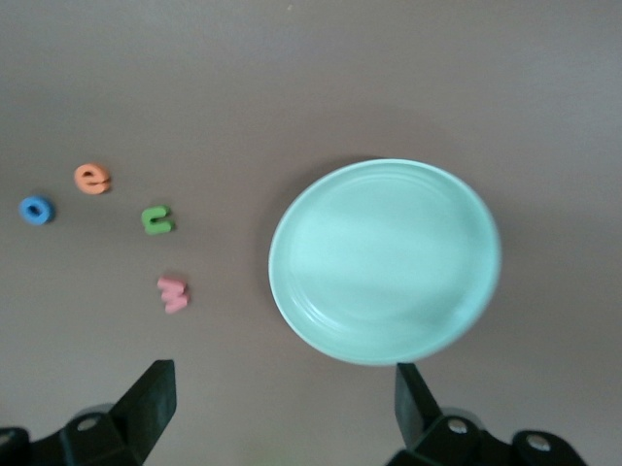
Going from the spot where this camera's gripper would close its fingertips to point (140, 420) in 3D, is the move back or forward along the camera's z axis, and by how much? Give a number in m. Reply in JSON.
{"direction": "back", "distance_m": 0.044}

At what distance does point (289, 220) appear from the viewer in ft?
1.03

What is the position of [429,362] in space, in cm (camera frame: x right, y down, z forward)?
(12.1, 13.5, 39.3)

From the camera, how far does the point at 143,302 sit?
374 mm

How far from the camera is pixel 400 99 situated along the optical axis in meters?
0.30

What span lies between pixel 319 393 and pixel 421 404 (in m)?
0.32

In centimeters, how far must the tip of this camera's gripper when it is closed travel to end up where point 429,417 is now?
6.8

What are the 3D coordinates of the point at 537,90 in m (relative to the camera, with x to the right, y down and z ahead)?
(0.178, -0.114, 0.295)

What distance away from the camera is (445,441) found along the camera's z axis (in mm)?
98

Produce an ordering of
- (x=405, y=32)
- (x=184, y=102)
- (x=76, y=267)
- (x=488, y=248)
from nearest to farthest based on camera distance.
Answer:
(x=405, y=32) → (x=184, y=102) → (x=488, y=248) → (x=76, y=267)

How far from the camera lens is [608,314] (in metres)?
0.37

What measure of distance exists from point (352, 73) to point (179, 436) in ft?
1.43

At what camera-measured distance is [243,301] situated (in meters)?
0.37

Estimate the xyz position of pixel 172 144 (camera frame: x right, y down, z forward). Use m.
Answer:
(-0.119, -0.076, 0.316)

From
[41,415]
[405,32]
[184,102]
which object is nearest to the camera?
[405,32]

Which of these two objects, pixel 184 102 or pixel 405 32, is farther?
pixel 184 102

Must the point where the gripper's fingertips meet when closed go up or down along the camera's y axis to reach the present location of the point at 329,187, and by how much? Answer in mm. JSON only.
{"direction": "up", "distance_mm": 99}

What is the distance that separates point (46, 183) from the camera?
1.086 feet

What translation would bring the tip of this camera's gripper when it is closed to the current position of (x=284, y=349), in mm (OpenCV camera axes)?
(-19, 59, 227)

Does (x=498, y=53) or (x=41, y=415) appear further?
(x=41, y=415)

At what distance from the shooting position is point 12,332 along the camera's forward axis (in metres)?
0.39

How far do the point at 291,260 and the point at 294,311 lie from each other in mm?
51

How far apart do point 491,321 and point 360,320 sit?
0.432 ft

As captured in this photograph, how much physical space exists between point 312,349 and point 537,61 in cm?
32.5

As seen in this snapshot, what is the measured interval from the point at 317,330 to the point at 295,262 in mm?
73

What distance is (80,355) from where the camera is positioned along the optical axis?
399 millimetres

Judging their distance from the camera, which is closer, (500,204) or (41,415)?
(500,204)
